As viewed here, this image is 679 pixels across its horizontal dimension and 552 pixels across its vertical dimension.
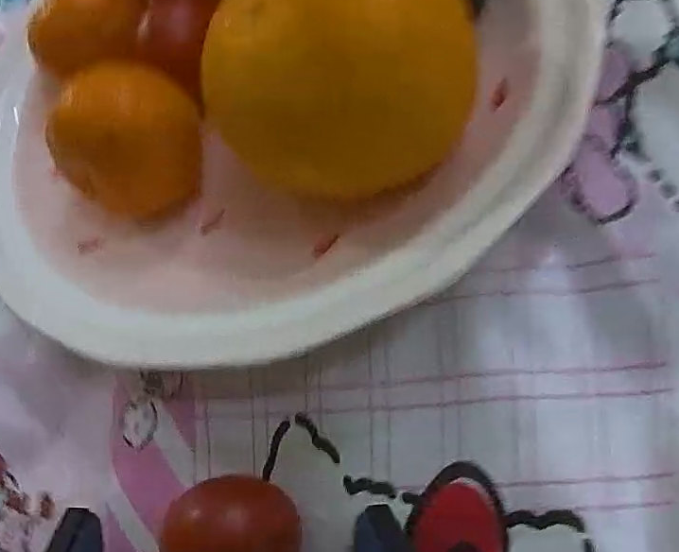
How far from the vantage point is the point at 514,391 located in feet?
0.40

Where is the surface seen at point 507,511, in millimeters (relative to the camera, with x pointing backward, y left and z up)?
(-113, -37, -48)

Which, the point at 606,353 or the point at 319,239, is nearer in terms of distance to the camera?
the point at 606,353

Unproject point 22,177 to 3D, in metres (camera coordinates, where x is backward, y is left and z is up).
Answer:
(-0.173, 0.103, 0.036)

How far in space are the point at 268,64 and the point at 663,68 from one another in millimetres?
94

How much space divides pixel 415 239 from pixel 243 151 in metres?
0.04

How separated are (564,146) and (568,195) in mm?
21

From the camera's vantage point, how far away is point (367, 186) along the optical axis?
0.410ft

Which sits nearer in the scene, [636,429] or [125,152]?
[636,429]

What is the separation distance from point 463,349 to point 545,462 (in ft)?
0.10

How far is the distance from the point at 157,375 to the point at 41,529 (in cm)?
6.1

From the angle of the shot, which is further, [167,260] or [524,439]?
[167,260]

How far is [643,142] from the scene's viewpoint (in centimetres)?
12.2

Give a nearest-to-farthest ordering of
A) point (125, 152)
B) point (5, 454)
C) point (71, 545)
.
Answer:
point (71, 545), point (125, 152), point (5, 454)

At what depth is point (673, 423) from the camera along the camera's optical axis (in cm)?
10.6

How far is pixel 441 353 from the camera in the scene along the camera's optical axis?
5.04 inches

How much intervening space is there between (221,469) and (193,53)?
0.377 ft

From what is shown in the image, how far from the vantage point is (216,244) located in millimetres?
156

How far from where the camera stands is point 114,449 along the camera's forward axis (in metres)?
0.15

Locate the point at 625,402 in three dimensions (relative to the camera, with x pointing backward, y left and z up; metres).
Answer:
(-0.112, -0.062, -0.024)

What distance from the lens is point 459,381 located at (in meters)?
0.12

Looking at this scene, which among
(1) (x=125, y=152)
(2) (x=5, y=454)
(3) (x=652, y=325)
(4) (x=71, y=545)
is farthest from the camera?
(2) (x=5, y=454)

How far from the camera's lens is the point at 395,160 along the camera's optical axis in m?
0.12
